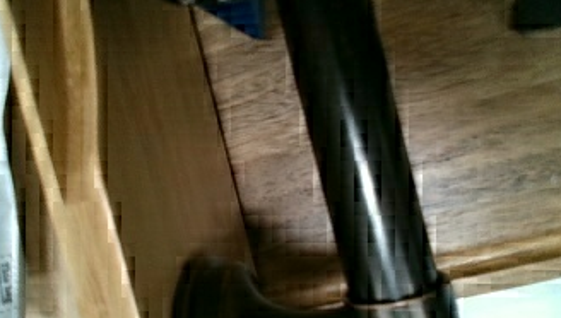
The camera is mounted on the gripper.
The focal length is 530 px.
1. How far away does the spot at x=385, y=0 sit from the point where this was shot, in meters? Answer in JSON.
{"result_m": 0.181}
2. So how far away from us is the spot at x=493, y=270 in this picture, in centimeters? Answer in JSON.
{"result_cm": 17.9}
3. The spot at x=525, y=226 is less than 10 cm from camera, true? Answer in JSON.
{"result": false}
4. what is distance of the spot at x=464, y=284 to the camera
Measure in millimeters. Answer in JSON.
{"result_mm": 181}
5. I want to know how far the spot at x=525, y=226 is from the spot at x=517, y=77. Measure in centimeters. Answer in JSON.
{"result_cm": 5.0}
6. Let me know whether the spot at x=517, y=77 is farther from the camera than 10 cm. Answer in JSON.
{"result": true}
